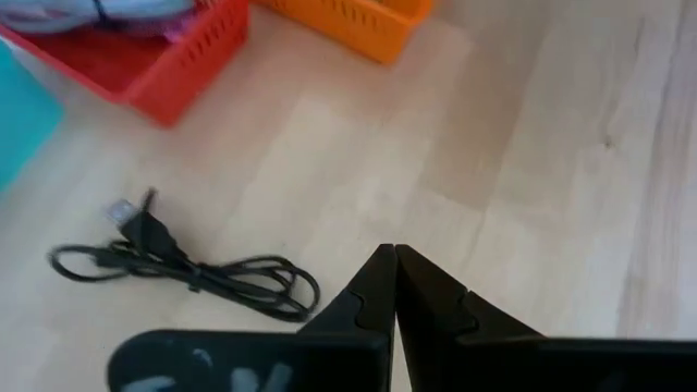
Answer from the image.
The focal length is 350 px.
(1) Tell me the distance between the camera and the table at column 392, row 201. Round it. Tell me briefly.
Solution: The camera is 22cm from the table at column 392, row 201.
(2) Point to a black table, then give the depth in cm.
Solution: This photo doesn't show any black table.
